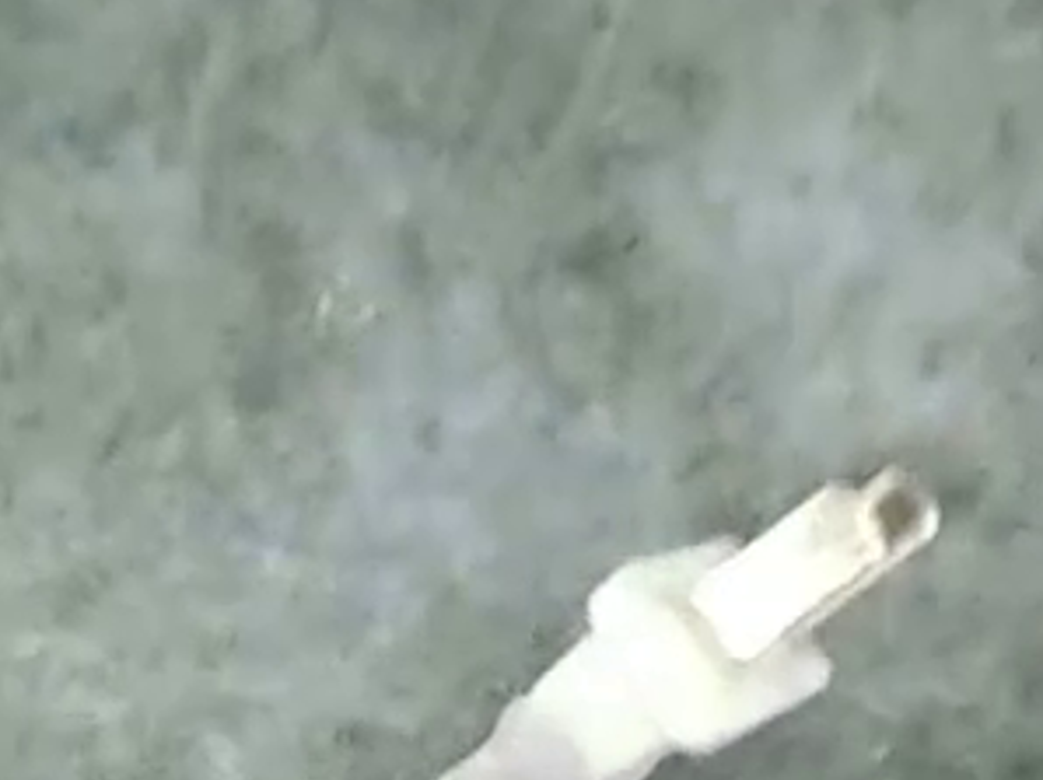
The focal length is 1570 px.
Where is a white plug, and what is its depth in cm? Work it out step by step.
Position in the image: (694, 652)
Opposite edges: (603, 581), (691, 752)
Size in pixels = sqrt((691 - 603)^2 + (752 - 581)^2) = 192 px
Physical size ≈ 1.6 cm
Depth = focal length * physical size / size in pixels = 1570 * 1.6 / 192 = 13.1 cm
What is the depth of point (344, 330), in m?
0.117
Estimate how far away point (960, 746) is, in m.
0.133
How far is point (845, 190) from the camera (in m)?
0.109
